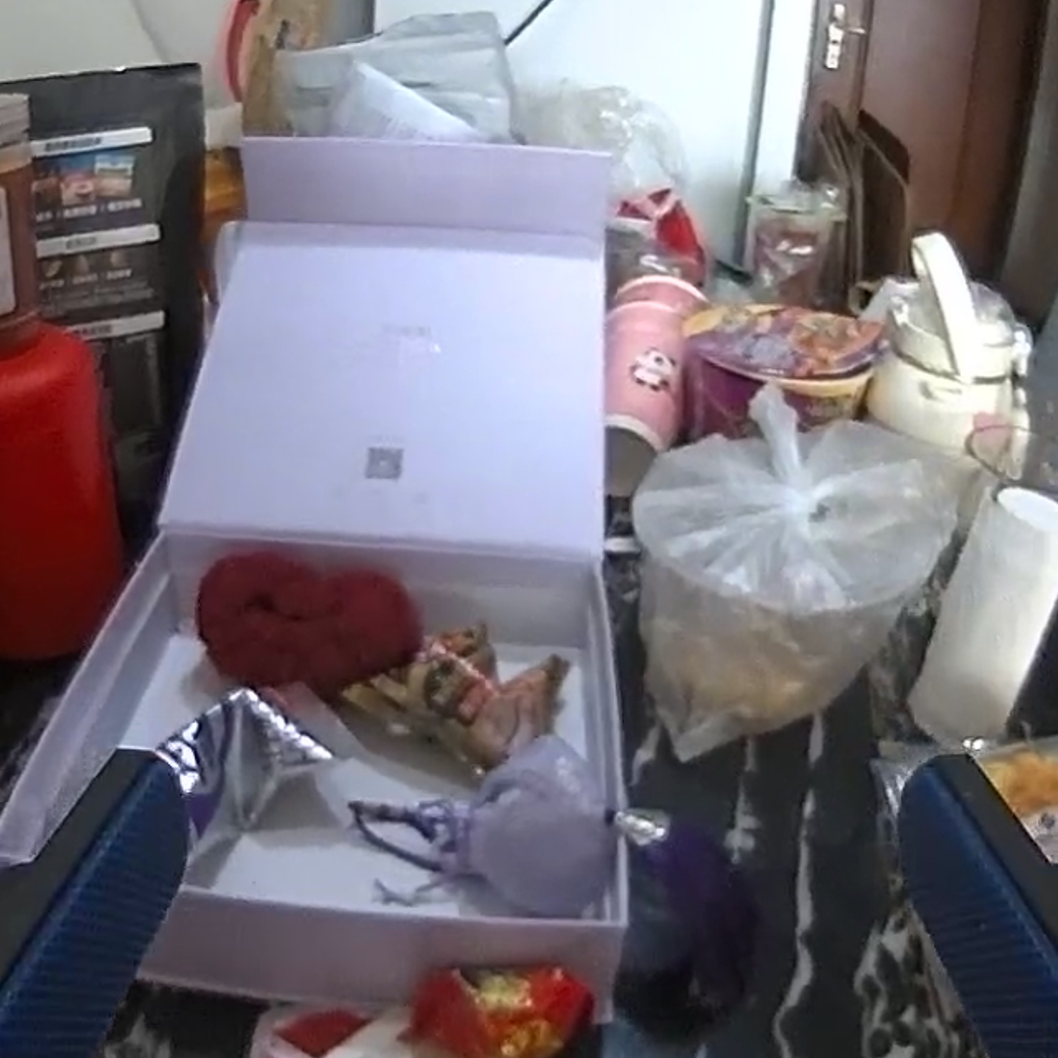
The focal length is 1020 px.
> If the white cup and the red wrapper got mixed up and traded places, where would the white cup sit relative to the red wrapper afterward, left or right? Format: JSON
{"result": "left"}
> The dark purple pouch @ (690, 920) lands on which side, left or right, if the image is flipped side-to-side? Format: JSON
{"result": "left"}
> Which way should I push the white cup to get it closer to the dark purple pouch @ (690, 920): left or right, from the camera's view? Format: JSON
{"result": "left"}
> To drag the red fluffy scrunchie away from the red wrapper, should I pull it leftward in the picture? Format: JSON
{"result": "yes"}
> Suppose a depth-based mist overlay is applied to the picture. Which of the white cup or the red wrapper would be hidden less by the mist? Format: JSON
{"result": "the red wrapper"}
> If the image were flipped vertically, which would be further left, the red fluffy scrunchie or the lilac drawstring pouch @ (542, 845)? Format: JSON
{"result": "the red fluffy scrunchie"}
